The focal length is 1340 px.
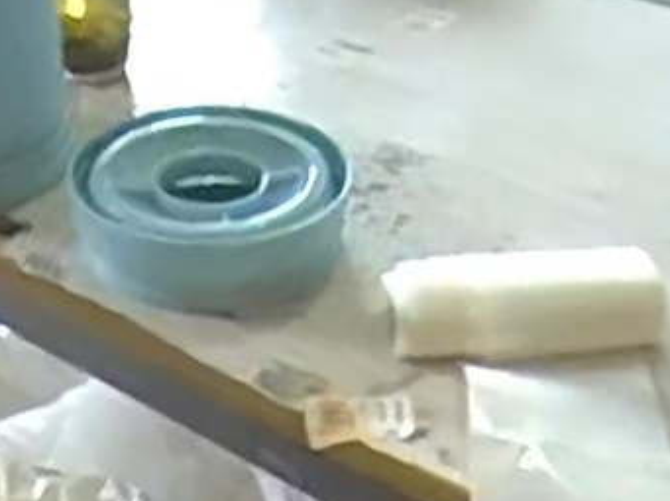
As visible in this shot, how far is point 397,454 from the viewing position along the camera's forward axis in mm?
635

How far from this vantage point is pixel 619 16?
3.474ft

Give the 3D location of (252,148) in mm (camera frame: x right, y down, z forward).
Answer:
(-48, -60, 792)

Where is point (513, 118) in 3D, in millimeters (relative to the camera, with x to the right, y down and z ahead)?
(119, -87, 899)

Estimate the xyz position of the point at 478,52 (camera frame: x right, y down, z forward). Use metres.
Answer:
(0.108, -0.149, 1.023)

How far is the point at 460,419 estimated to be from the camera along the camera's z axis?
66.2cm

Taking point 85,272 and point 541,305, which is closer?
point 541,305

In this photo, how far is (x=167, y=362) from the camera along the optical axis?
699 millimetres

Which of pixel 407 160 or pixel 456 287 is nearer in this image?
pixel 456 287

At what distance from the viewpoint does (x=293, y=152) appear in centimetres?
78.8

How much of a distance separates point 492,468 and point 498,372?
57 millimetres

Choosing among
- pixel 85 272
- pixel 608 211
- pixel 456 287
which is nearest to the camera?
pixel 456 287

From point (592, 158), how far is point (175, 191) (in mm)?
280

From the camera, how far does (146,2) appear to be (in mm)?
1209

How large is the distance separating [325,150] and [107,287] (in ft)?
0.496

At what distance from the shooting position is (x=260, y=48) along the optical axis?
116.8 cm

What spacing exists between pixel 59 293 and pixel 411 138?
274 millimetres

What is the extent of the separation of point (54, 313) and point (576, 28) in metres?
0.509

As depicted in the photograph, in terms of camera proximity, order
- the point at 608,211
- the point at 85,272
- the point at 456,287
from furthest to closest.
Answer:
the point at 608,211, the point at 85,272, the point at 456,287

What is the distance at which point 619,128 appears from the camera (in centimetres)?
89.4

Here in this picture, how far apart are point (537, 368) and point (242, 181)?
208 millimetres

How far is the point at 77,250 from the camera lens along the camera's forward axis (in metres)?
0.750
